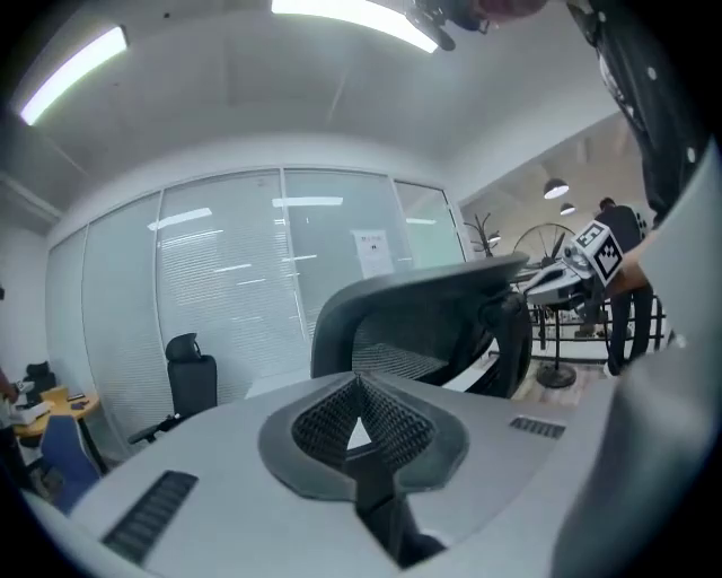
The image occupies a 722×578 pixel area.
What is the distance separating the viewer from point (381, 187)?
5.147 feet

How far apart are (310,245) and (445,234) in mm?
1563

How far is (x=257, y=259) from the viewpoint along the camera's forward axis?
107.6cm

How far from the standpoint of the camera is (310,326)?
116.4 cm

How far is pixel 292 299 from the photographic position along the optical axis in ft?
3.736

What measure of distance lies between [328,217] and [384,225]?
52.3cm

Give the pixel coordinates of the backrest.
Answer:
[417,312]

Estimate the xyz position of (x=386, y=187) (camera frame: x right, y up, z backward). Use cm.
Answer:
(28.3, 104.8, -159.2)

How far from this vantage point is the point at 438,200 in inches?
74.91

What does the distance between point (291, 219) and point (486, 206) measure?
2.438 meters

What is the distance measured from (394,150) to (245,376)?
267.2 centimetres

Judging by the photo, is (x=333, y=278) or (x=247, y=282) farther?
(x=333, y=278)

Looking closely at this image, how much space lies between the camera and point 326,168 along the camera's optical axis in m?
1.336

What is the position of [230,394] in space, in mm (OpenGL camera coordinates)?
(-869, -716, -879)

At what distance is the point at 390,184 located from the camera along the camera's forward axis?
5.299ft

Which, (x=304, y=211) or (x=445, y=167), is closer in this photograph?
(x=304, y=211)

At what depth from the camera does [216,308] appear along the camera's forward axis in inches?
36.58

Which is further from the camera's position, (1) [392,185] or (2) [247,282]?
(1) [392,185]
